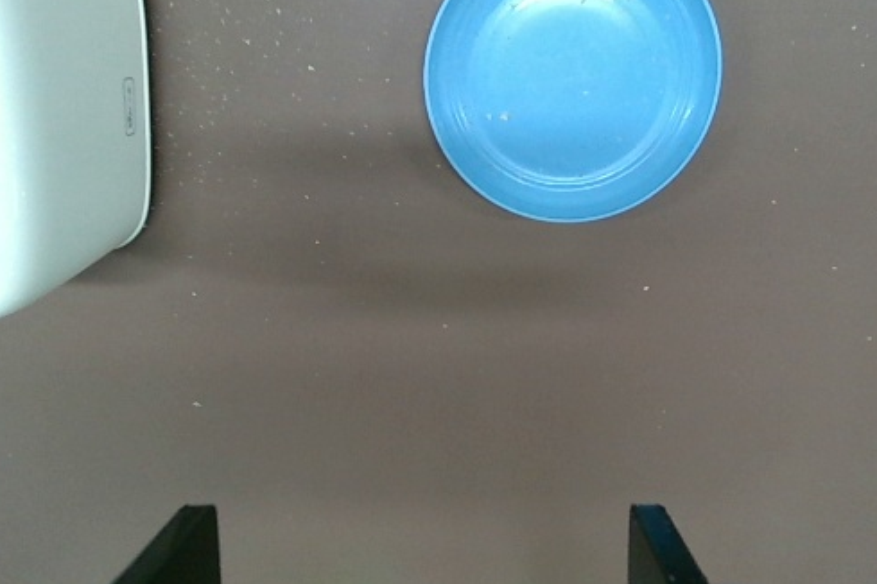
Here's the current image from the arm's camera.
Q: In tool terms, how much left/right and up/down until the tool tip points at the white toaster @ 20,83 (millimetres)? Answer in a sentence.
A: To line the gripper up with the white toaster @ 20,83, it should move 212 millimeters to the left and 132 millimeters up.
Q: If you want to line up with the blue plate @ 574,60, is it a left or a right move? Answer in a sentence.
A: From the hand's current position, the blue plate @ 574,60 is to the right.
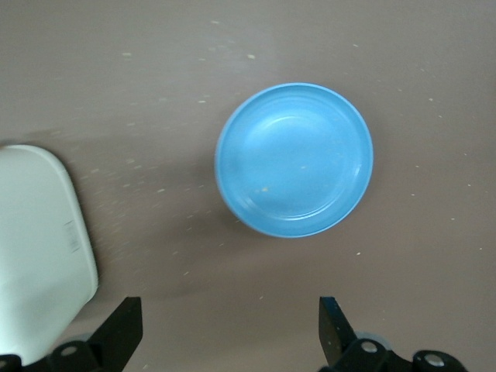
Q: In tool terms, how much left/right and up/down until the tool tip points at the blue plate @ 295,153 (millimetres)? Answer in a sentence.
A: To line the gripper up with the blue plate @ 295,153, it should move 69 millimeters to the right and 89 millimeters up.
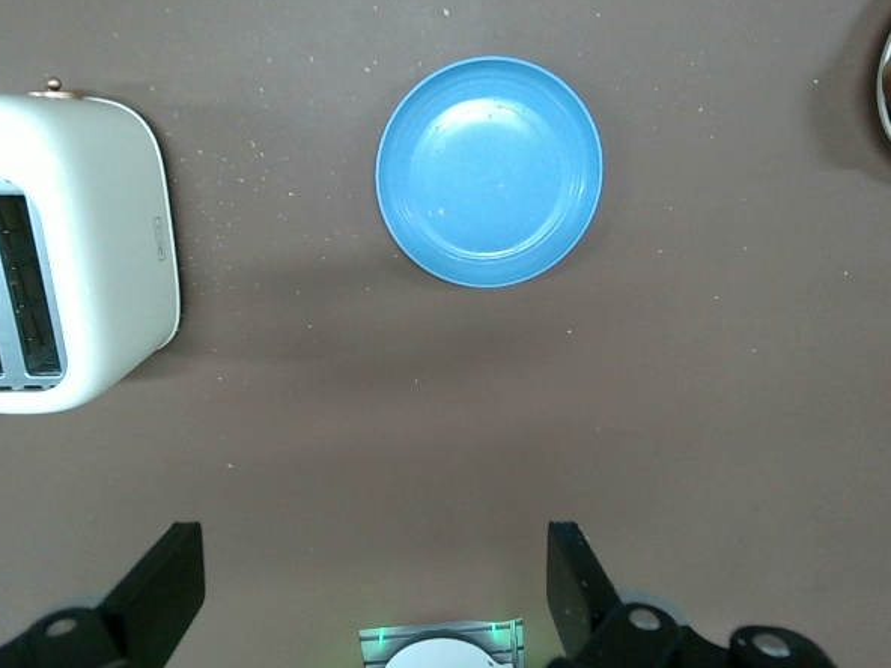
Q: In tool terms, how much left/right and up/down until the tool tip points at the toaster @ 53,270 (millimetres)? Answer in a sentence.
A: To line the gripper up with the toaster @ 53,270, it should move 232 millimeters to the left and 71 millimeters up.
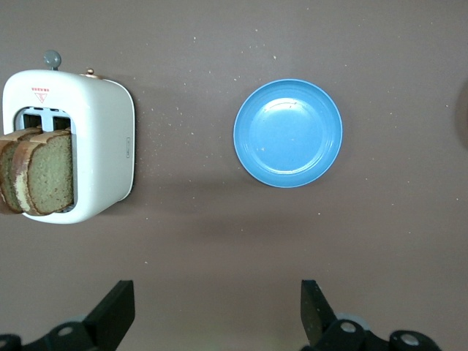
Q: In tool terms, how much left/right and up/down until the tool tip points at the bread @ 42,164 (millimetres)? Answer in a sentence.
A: To line the gripper up with the bread @ 42,164, it should move 233 millimeters to the left and 63 millimeters up.
